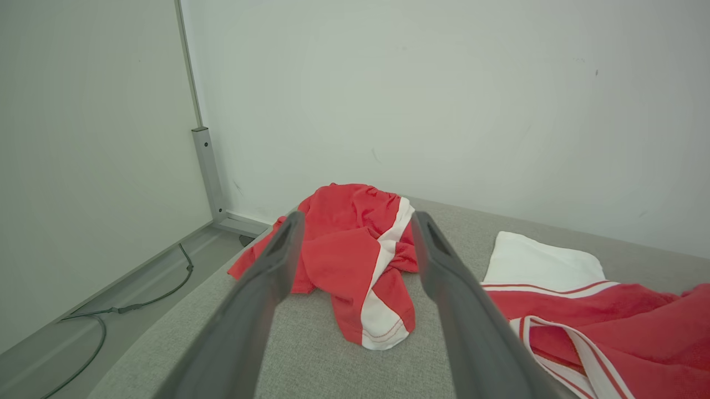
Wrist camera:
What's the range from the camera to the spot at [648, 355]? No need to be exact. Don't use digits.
Nineteen centimetres
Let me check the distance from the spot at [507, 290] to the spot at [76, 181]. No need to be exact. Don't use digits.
Seventy-three centimetres
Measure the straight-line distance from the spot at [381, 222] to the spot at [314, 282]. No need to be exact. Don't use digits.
Twelve centimetres
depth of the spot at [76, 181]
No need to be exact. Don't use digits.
Fifty centimetres
